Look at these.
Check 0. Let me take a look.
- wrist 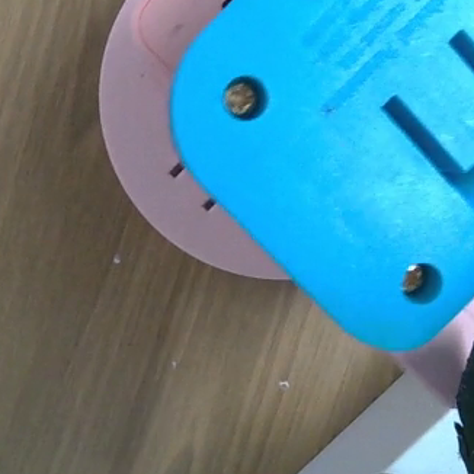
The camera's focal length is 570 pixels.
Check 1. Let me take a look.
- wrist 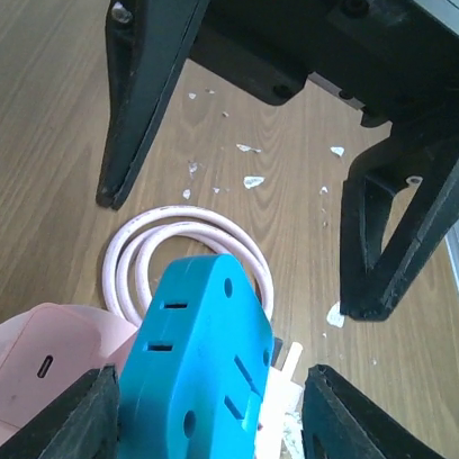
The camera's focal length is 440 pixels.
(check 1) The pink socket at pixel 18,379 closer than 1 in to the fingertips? No
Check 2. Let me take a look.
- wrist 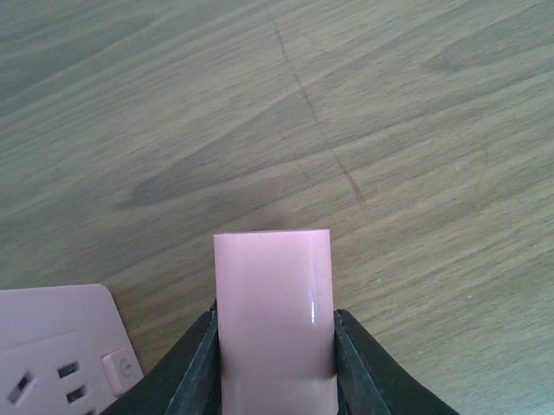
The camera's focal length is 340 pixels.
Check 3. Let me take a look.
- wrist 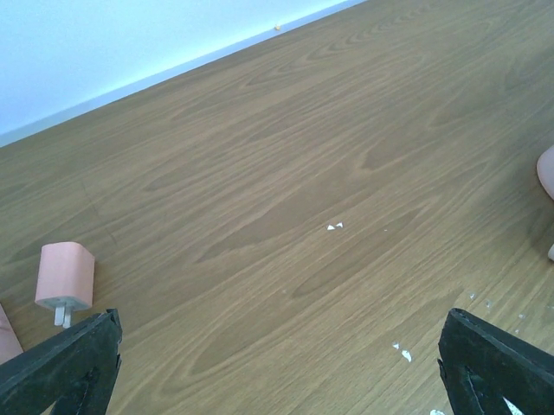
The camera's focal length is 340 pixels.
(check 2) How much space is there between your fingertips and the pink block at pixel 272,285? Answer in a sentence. From the fingertips, the distance to the pink block at pixel 272,285 comes to 1.1 in.
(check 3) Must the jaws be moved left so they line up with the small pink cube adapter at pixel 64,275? Yes
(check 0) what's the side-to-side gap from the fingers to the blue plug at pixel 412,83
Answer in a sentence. The lateral shift required before the jaws line up with the blue plug at pixel 412,83 is 1.1 in right.
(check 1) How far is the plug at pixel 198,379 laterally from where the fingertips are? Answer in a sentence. The side offset from the fingertips to the plug at pixel 198,379 works out to 0.1 in left.
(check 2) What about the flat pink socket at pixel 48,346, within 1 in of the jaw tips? No
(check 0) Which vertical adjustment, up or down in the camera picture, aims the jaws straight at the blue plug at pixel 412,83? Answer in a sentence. In my own camera frame, to point at the blue plug at pixel 412,83 I have to go up.
